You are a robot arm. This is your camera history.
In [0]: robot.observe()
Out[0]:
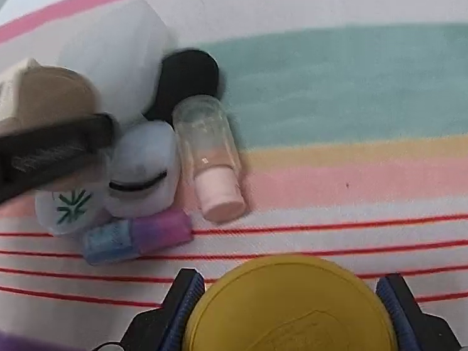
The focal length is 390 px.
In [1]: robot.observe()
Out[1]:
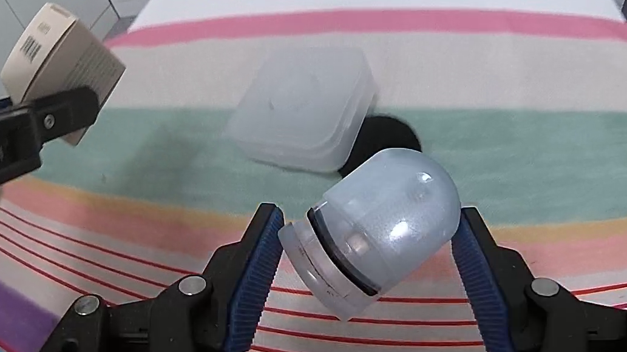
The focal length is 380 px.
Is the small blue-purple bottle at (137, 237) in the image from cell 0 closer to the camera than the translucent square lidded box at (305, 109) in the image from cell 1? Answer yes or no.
Yes
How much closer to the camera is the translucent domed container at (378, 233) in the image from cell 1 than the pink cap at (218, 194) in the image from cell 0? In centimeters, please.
7.6
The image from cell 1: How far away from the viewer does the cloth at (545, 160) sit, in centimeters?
21.9
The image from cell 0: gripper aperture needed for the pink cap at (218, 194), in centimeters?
2.1
